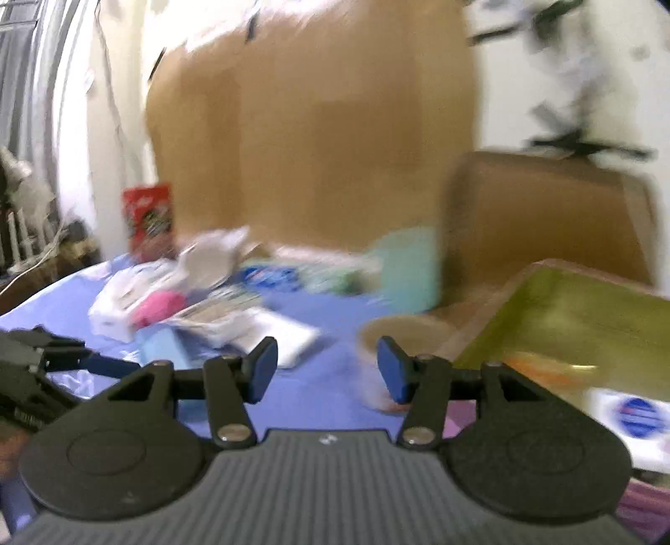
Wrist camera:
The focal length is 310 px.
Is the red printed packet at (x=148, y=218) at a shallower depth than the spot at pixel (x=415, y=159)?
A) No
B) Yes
A
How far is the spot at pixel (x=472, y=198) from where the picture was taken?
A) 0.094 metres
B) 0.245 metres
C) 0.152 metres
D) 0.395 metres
D
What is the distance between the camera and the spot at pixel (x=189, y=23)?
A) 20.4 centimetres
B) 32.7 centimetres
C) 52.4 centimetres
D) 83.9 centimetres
C
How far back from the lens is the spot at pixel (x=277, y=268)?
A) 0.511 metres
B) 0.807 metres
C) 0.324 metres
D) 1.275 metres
A
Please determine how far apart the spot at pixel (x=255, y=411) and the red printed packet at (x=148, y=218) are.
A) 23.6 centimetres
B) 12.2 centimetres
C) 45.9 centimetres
C
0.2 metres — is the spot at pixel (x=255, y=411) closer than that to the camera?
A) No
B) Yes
A
